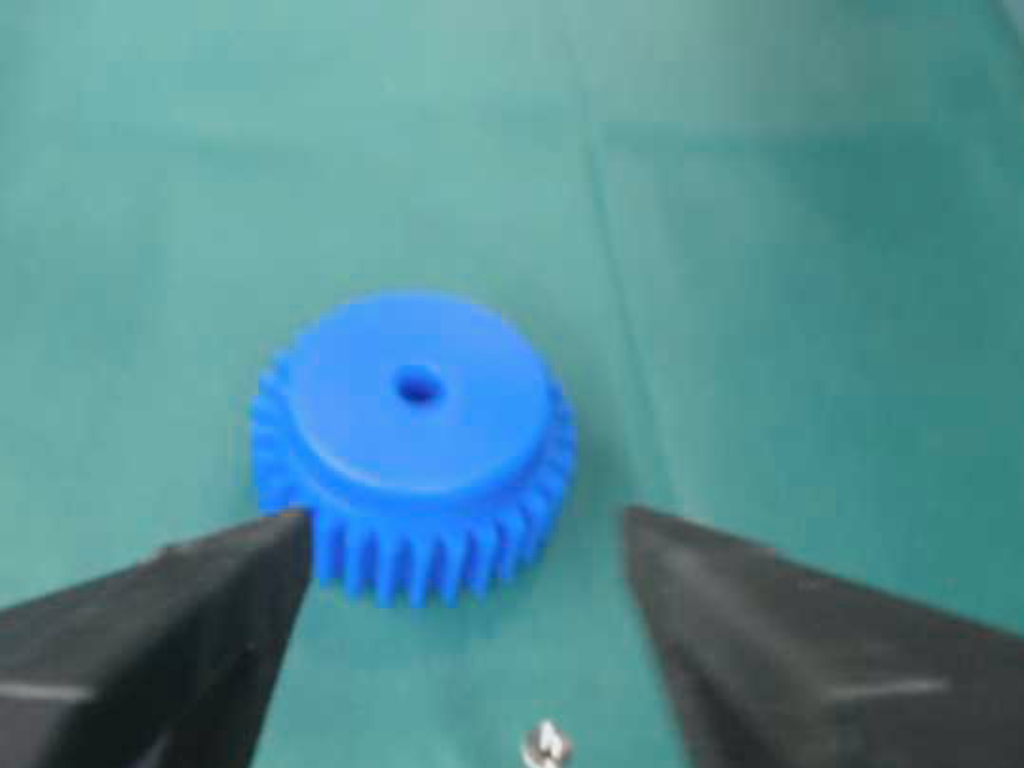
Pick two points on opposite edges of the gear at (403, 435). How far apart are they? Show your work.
Physical size ≈ 8.5 cm
Endpoints: (312, 325), (516, 573)
Size in the image = √((516 − 312)² + (573 − 325)²) = 321 px
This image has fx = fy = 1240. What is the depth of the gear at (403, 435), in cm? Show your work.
Depth = focal length × physical size ÷ size in the image = 1240 × 8.5 ÷ 321 = 32.8 cm
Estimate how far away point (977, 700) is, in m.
0.089
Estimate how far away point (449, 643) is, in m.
0.322
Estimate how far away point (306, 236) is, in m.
0.401
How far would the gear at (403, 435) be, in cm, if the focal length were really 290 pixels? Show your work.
Depth = focal length × physical size ÷ size in the image = 290 × 8.5 ÷ 321 = 7.7 cm
